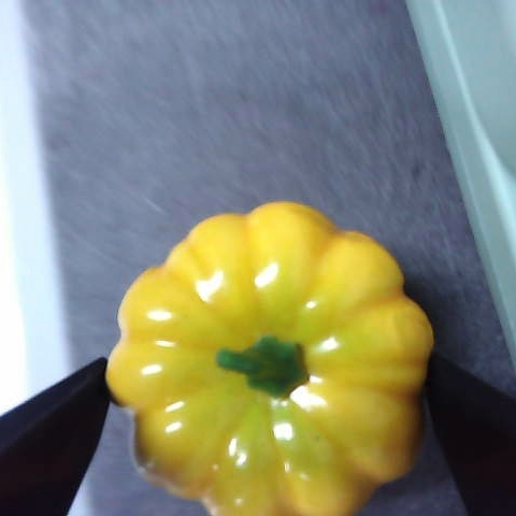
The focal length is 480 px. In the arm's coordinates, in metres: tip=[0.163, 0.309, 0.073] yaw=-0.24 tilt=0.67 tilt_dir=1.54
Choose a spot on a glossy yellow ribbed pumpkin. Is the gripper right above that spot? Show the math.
Glossy yellow ribbed pumpkin: pixel (270, 364)
Where the gripper would land: (271, 372)
Gap right in the picture ≈ 0.004 m
Gap up in the picture ≈ 0.001 m
Picture right, in the arm's axes = (cos(yaw), sin(yaw)) = (cos(-0.24), sin(-0.24)) = (0.971, -0.238)
Picture up, in the arm's axes = (-sin(yaw), cos(yaw)) = (0.238, 0.971)
Move = gap right × picture right + gap up × picture up = 0.004 × (0.971, -0.238) + 0.001 × (0.238, 0.971) = (0.004, 0.000) m
Target = tip + move = (0.163, 0.309) + (0.004, 0.000) = (0.167, 0.309) m
Distance to move = √(0.004² + 0.000²) = 0.004 m
Lined up (within 0.02 m)? 0.004 < 0.02, so yes
